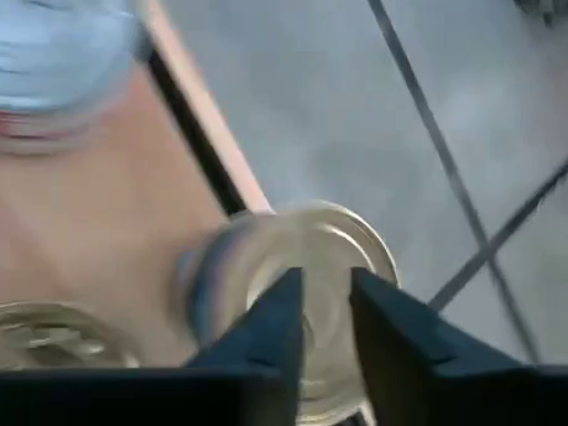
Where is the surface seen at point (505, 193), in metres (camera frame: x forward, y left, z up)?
(1.897, -1.063, 0.092)

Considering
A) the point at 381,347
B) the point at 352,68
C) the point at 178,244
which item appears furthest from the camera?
the point at 352,68

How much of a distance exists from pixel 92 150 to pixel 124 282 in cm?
6.8

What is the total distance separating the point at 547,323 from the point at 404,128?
4.247ft

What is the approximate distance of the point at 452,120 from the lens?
1746 mm

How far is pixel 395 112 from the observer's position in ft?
5.161

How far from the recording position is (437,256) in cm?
161.7

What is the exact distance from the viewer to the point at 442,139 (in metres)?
1.704

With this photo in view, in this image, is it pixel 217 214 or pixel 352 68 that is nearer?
pixel 217 214

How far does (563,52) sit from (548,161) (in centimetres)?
71.1

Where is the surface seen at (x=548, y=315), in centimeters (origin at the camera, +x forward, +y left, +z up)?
(198.9, -134.5, -51.8)

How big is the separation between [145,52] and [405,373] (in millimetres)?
219

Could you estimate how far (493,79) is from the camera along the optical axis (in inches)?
75.85

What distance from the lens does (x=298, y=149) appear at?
133.4 centimetres

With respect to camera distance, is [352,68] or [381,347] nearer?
[381,347]

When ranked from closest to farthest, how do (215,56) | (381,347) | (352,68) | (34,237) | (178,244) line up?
(381,347), (34,237), (178,244), (215,56), (352,68)

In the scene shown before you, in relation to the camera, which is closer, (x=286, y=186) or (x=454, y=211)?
(x=286, y=186)

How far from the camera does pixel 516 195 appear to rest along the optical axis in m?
1.942

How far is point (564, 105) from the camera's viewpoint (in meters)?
2.249

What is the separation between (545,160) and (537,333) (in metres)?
0.902

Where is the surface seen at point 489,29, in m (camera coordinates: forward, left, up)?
(1.955, -1.014, 0.908)

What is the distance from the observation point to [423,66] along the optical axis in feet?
5.543

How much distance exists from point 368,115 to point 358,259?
1414mm
